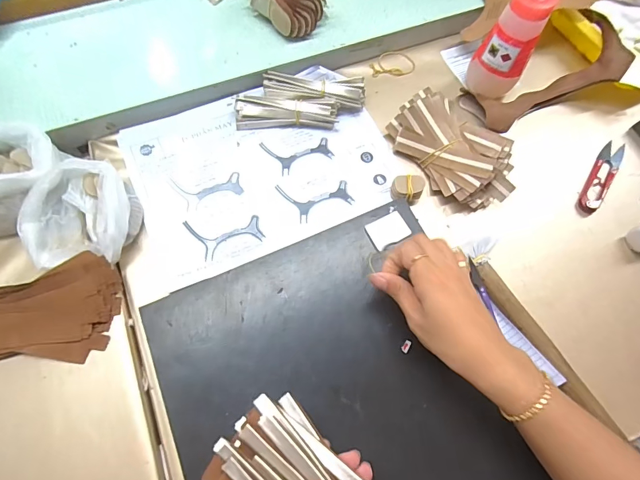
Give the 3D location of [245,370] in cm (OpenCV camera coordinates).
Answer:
(-6.9, 12.1, 35.1)

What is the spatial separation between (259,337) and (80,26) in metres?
0.477

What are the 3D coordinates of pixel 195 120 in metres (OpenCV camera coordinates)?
(-0.157, -0.150, 0.476)

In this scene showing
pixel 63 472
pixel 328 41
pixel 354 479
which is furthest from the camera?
pixel 328 41

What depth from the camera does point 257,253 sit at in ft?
1.370

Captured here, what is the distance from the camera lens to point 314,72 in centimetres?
49.1

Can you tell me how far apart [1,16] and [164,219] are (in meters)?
0.351

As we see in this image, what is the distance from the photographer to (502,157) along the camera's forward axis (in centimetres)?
44.0

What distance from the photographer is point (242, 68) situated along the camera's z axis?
1.591 feet

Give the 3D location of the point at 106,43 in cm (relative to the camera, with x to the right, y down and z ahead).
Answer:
(-27.9, -25.7, 49.6)

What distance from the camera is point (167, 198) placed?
438 millimetres

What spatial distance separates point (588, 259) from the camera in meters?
0.429

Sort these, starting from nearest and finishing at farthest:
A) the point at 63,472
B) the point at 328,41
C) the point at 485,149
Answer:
the point at 63,472 < the point at 485,149 < the point at 328,41

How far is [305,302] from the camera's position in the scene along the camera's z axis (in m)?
0.377

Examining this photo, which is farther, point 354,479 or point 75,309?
point 75,309

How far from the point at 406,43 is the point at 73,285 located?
50.6 centimetres

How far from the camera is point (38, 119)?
430mm

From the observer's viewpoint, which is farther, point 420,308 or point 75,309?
point 75,309

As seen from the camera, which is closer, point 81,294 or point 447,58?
point 81,294

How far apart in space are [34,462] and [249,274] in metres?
0.244

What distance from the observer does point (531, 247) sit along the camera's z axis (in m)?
0.434

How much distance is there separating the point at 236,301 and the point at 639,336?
0.425 metres

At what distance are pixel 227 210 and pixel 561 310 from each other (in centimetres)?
38.3
